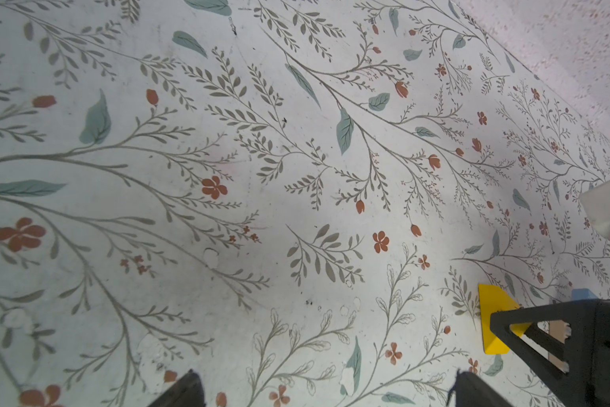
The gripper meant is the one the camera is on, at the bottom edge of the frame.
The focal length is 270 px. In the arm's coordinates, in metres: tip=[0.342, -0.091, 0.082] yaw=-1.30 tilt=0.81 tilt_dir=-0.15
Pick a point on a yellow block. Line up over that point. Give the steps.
Yellow block: at (496, 301)
Spot straight below the gripper: (278, 356)
Gap right in the image ≈ 0.205 m
Gap up in the image ≈ 0.033 m
Image right, in the arm's axes = (cos(yaw), sin(yaw)) = (cos(-1.30), sin(-1.30)) = (0.267, -0.964)
Image up, in the arm's axes = (-sin(yaw), cos(yaw)) = (0.964, 0.267)
Move = gap right × image right + gap up × image up = 0.205 × (0.267, -0.964) + 0.033 × (0.964, 0.267) = (0.087, -0.189) m
Target = tip + move = (0.342, -0.091) + (0.087, -0.189) = (0.429, -0.280) m
Length of the move = √(0.087² + (-0.189)²) = 0.208 m
Already lined up (within 0.02 m)? 0.208 ≥ 0.02, so no
